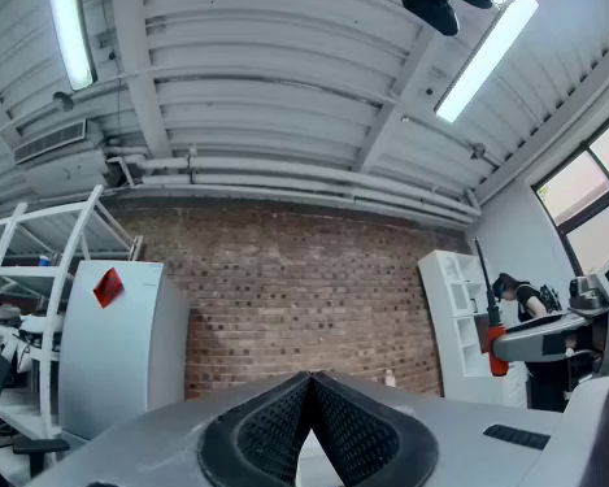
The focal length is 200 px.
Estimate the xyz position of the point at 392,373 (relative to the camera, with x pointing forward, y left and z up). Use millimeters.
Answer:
(1264, -714, -1014)

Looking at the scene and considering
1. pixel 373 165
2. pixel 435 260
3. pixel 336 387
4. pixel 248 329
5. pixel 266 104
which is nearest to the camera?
pixel 336 387

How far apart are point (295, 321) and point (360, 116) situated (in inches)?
70.01

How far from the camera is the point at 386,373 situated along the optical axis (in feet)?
3.948

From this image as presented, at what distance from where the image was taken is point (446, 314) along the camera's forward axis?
1.391 m

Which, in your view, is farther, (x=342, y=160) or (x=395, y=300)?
(x=342, y=160)

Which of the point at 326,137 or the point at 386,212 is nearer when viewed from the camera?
the point at 326,137

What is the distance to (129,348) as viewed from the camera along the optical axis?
0.570 m

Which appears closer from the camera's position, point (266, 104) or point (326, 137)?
point (266, 104)

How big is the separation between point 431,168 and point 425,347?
1869 mm

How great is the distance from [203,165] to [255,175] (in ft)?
1.404

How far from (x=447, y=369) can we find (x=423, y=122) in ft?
7.206

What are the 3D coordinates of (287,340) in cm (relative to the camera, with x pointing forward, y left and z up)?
(127.1, 12.2, -68.7)

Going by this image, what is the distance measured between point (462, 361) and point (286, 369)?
4.614ft

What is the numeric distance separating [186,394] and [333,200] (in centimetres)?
205.5

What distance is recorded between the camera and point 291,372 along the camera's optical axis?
1161mm

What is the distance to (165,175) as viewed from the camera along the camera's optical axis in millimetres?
1487

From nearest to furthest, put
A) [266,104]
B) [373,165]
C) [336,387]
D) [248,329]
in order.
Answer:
[336,387]
[248,329]
[266,104]
[373,165]

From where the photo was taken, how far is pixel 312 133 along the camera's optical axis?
66.55 inches

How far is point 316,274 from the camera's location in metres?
1.584

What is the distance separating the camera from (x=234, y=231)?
5.373 ft

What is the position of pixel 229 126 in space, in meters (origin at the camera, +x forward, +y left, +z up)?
(1.571, 0.646, 1.037)

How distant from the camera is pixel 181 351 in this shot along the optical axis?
38.00 inches
